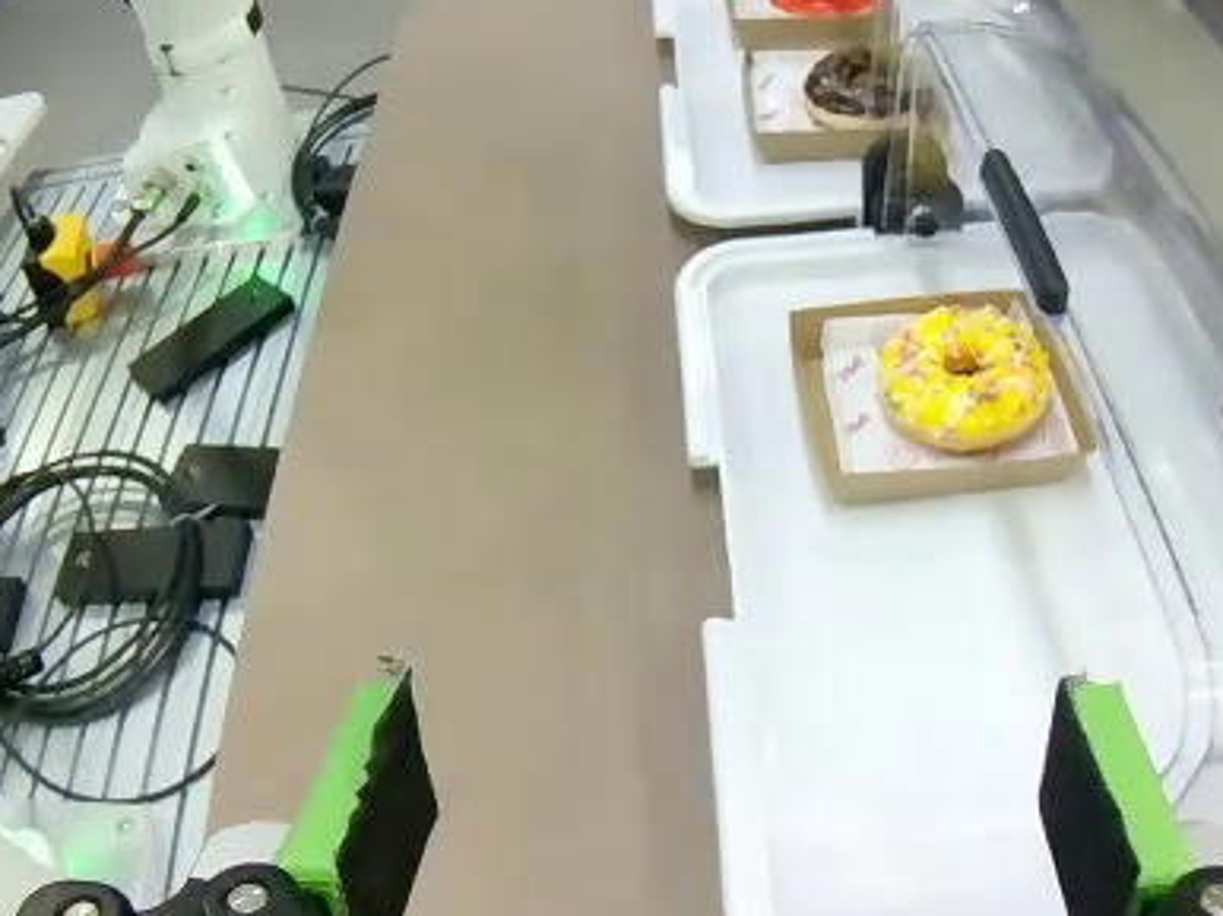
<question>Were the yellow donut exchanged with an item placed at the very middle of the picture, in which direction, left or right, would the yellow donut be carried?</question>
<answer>Left</answer>
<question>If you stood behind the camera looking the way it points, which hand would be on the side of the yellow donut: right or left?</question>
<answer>Right</answer>
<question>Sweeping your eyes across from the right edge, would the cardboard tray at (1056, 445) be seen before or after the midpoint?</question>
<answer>Before</answer>
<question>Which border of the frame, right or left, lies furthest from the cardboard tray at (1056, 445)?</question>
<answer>Left</answer>
